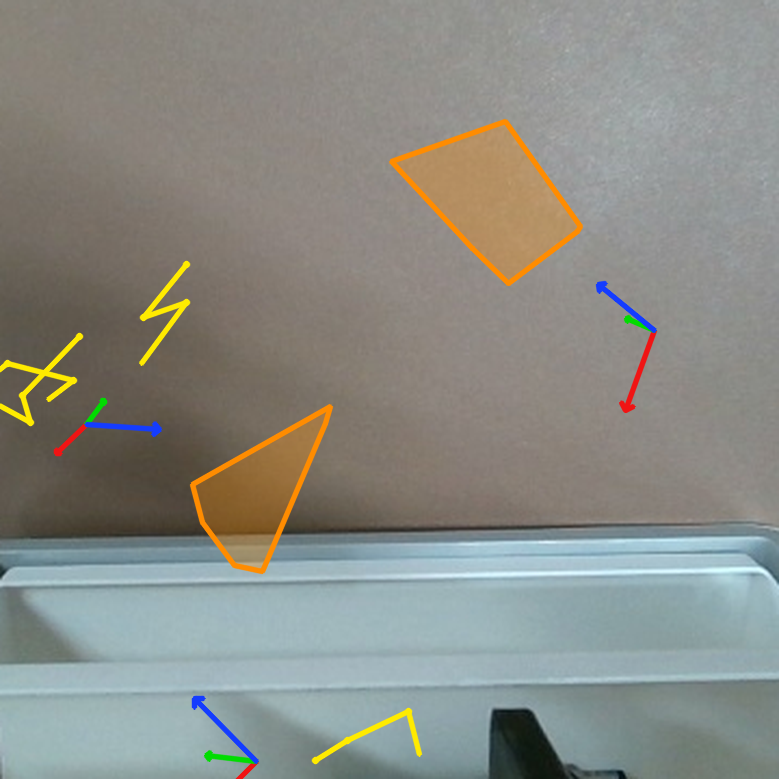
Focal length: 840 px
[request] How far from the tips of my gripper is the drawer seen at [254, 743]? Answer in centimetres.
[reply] approx. 4.4 cm
